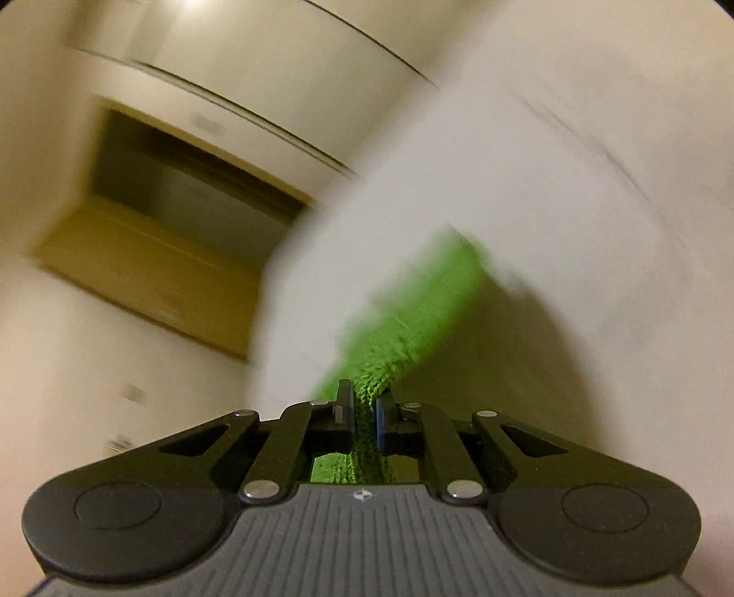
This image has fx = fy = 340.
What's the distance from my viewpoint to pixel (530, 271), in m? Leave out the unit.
0.428
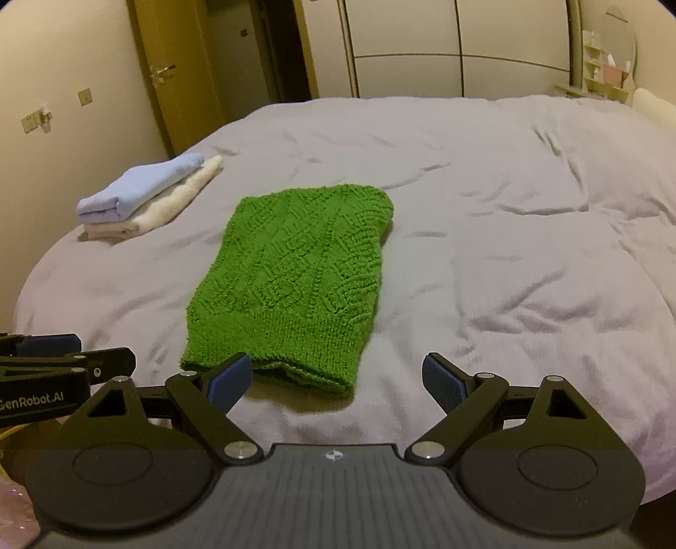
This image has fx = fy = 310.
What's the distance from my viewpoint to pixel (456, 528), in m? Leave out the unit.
0.037
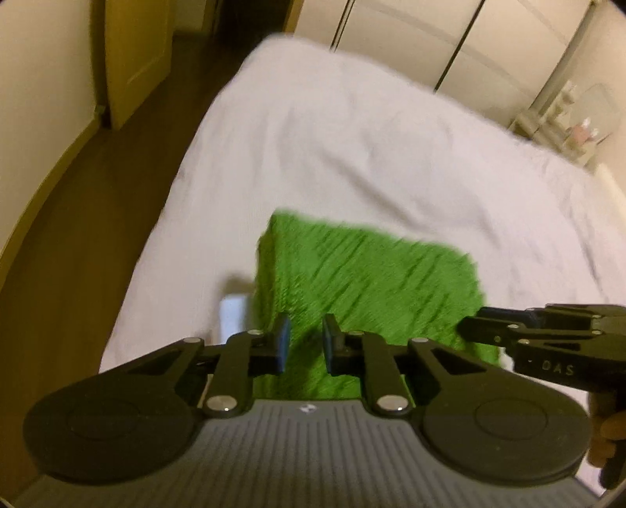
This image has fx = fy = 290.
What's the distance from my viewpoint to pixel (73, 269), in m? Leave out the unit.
0.911
